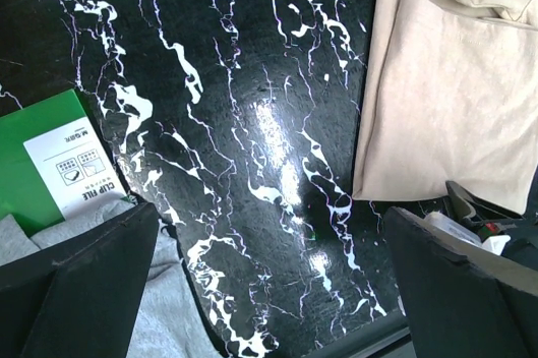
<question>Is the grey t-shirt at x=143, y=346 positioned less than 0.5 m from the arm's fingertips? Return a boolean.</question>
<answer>true</answer>
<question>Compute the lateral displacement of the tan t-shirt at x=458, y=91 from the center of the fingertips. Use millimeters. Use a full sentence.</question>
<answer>The sideways correction needed to align the end effector with the tan t-shirt at x=458, y=91 is 184 mm right.</answer>
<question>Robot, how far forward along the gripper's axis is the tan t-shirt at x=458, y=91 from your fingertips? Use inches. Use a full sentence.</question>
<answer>Projected onto the approach axis, the distance from the fingertips to the tan t-shirt at x=458, y=91 comes to 9.2 in.</answer>
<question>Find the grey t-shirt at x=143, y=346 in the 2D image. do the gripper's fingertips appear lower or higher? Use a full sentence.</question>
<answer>In the 2D image, the gripper's fingertips appear higher than the grey t-shirt at x=143, y=346.</answer>
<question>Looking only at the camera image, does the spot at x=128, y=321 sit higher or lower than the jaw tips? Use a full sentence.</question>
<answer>In the camera image, the spot at x=128, y=321 appears lower than the jaw tips.</answer>
